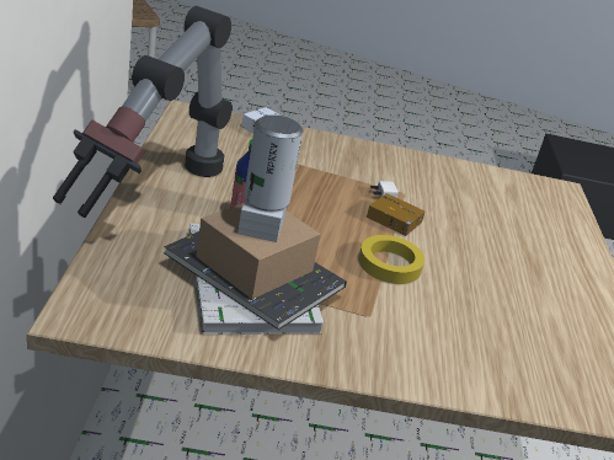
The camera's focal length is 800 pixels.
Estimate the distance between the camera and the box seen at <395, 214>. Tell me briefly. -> Approximately 1.43 meters.
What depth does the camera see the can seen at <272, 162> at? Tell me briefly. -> 1.09 meters.
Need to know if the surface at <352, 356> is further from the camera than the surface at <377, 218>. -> Nope.
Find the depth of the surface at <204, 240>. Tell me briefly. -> 1.17 meters or so.
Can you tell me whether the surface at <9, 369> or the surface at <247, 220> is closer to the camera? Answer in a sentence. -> It's the surface at <247, 220>.
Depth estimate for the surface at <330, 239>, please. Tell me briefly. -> Depth: 1.37 meters.
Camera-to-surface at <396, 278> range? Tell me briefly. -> 1.28 meters.
